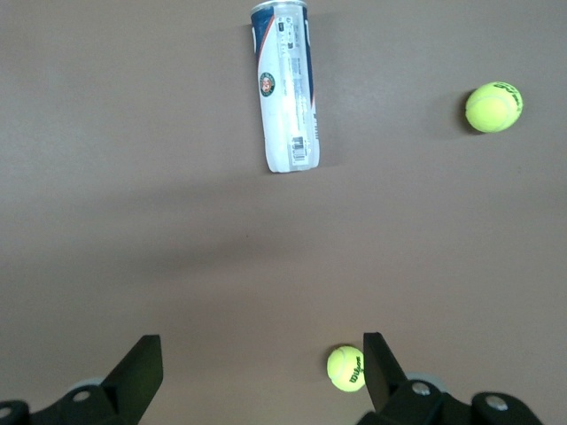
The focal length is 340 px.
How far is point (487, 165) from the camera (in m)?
0.516
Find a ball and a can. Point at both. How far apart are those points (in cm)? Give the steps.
Ball: at (494, 105), depth ≈ 44.5 cm
Can: at (280, 24), depth ≈ 41.2 cm
Offset in the image plane ≈ 29.4 cm
Depth offset = 44.5 − 41.2 = 3.3 cm
Straight-line distance = √(offset in the image plane² + depth offset²) = √(29.4² + 3.3²) = 29.6 cm
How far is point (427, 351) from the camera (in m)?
0.589
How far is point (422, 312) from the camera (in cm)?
57.3
